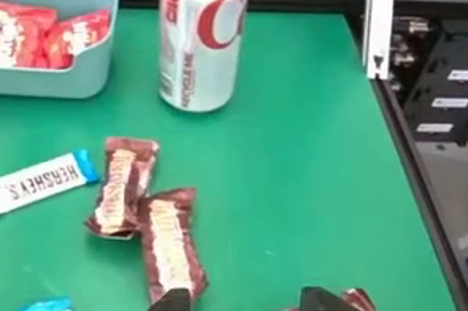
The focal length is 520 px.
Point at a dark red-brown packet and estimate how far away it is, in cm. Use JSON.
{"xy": [113, 221], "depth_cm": 34.7}
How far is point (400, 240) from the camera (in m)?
0.375
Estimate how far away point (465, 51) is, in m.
0.570
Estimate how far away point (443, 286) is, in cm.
35.4
